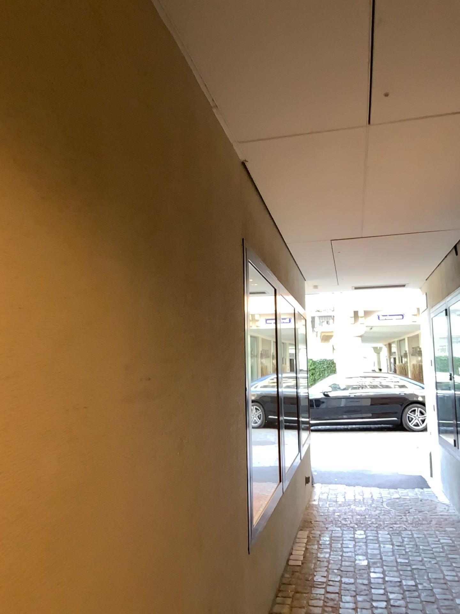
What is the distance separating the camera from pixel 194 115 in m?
1.99

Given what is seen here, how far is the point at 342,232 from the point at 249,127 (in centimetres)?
212

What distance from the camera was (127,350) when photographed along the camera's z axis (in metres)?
1.32

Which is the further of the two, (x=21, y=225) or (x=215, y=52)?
(x=215, y=52)

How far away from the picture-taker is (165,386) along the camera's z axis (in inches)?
61.7

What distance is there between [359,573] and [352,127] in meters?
3.08

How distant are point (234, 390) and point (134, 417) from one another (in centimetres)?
112

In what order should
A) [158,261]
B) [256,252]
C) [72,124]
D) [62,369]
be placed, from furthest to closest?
[256,252] > [158,261] > [72,124] > [62,369]

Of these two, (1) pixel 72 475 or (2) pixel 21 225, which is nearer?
(2) pixel 21 225

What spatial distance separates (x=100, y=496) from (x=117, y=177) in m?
0.77

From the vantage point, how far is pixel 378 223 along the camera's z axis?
13.1ft

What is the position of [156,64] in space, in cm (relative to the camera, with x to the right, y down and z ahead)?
(-23, -75, 161)

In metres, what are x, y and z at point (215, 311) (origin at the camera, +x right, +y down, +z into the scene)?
(-0.06, 0.03, 2.18)

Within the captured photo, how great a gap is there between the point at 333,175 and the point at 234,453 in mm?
1657

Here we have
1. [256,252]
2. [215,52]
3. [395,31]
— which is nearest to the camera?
[395,31]

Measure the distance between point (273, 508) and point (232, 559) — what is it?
4.18 ft

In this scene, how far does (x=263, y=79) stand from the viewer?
1989 mm

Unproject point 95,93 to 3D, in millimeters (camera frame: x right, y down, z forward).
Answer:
(-319, -500, 1218)

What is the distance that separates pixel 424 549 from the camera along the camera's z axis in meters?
4.20

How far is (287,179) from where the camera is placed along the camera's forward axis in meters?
3.06

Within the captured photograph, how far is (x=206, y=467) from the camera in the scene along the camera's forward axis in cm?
195

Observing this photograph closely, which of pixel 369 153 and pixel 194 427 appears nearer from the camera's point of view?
pixel 194 427

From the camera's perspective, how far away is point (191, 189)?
75.4 inches
